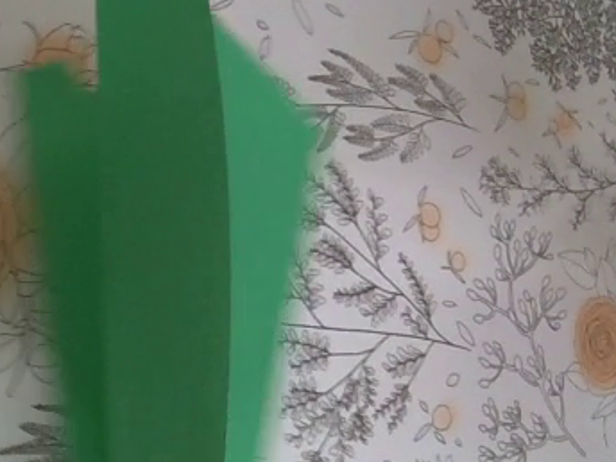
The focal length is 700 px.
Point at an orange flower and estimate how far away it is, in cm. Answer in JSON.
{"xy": [602, 341], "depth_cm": 28.5}
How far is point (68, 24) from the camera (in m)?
0.184
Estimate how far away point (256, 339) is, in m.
0.204
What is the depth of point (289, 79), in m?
0.217
